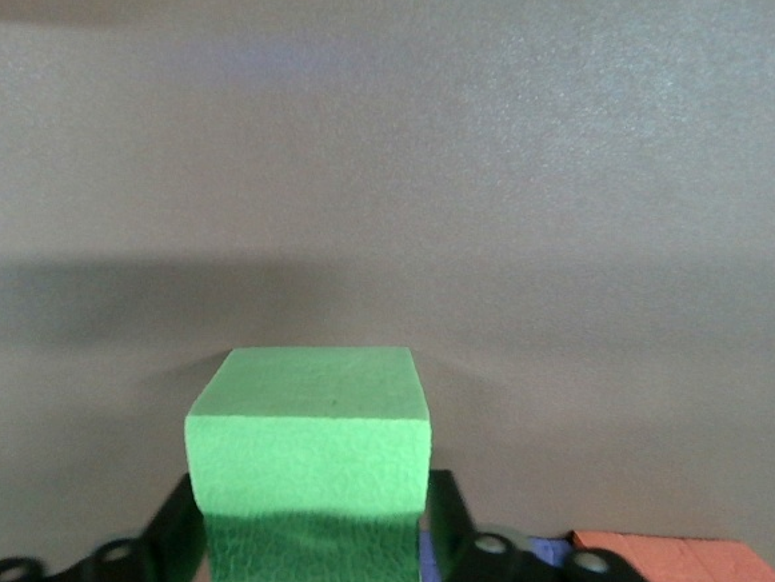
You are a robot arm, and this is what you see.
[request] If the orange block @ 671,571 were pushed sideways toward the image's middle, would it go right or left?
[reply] left
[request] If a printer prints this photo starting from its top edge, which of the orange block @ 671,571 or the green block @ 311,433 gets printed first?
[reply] the green block
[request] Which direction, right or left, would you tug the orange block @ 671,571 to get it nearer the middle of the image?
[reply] left
